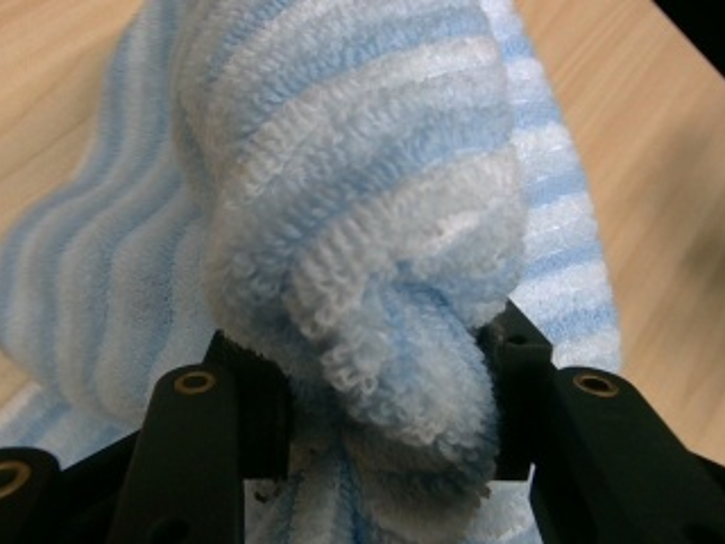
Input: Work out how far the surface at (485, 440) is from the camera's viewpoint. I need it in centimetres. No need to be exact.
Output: ~7cm
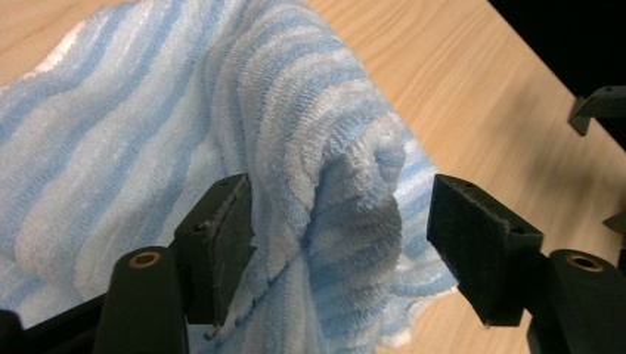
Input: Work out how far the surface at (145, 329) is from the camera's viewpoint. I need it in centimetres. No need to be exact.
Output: ~5cm
